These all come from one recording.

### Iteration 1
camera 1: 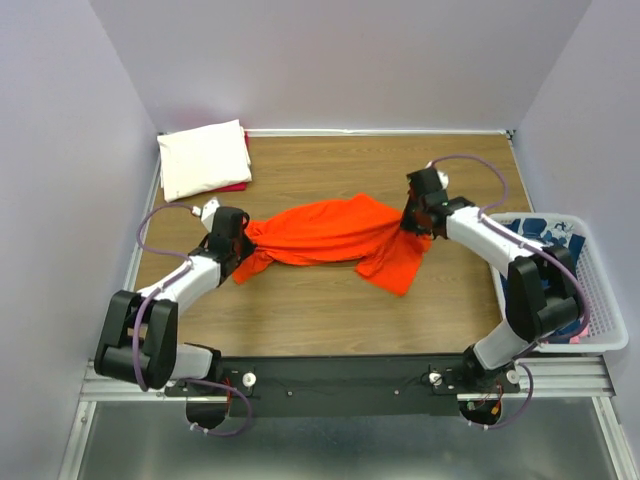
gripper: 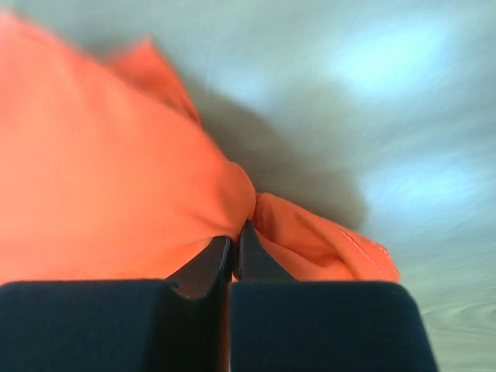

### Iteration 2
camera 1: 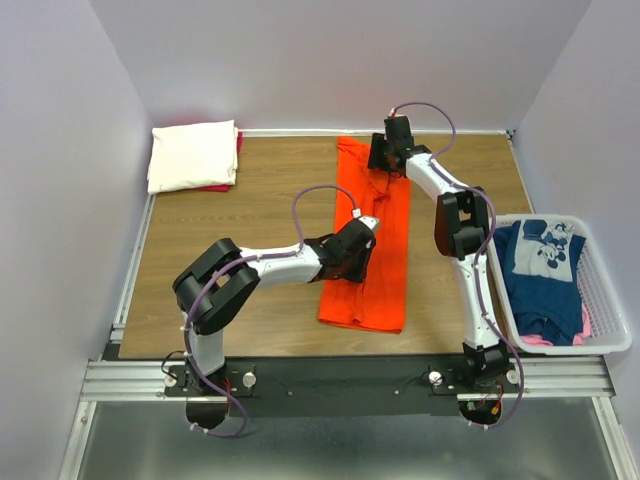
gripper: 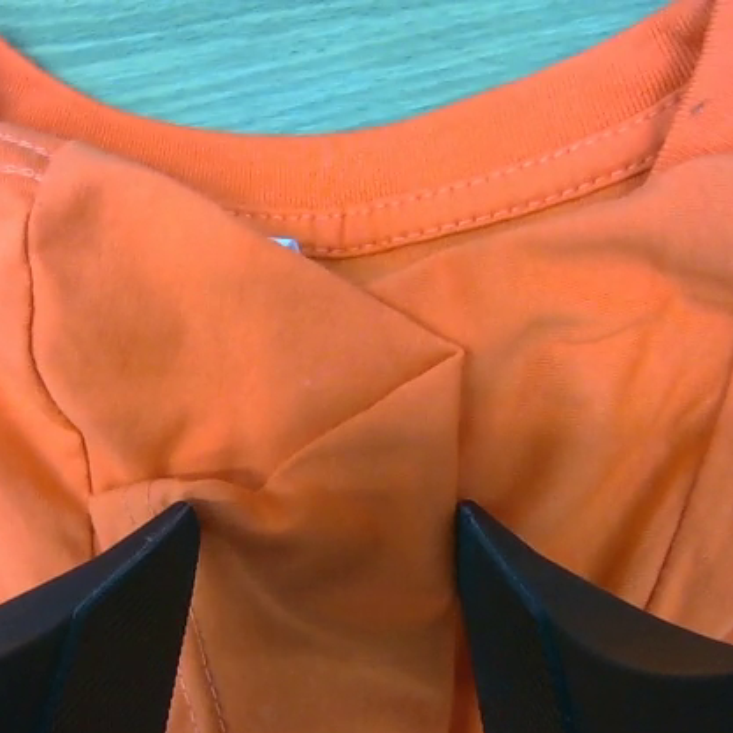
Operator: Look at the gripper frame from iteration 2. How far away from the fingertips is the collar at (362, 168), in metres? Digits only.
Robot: 0.076
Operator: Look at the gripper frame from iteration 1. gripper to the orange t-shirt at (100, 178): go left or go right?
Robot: left
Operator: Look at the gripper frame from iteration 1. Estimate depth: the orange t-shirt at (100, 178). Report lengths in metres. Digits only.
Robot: 0.216
